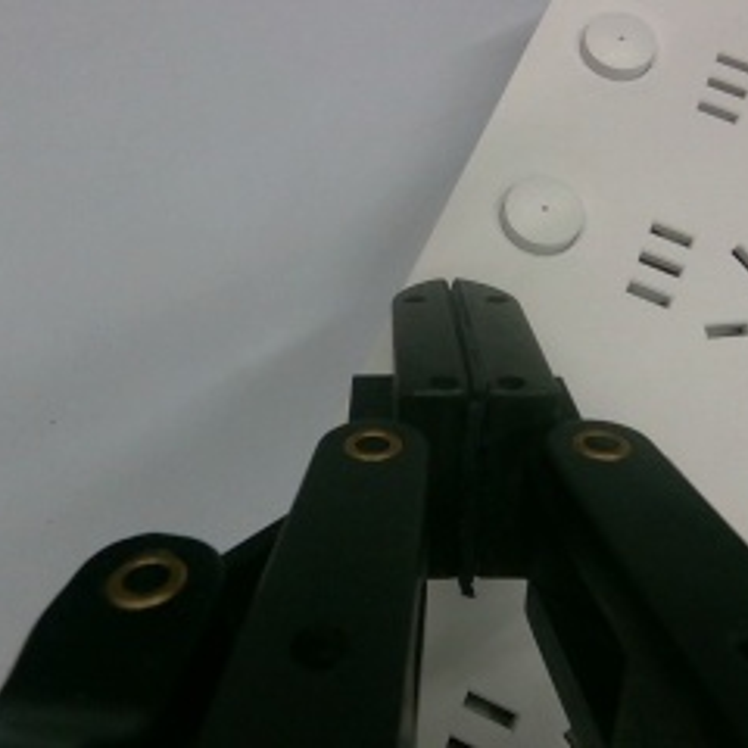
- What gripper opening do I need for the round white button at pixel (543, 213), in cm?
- 1.5 cm
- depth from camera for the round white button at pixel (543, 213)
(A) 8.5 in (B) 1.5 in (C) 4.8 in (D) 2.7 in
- C
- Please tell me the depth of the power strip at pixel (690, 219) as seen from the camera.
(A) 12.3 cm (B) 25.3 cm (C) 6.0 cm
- A
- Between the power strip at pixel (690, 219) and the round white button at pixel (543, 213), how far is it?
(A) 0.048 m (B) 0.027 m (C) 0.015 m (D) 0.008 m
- B
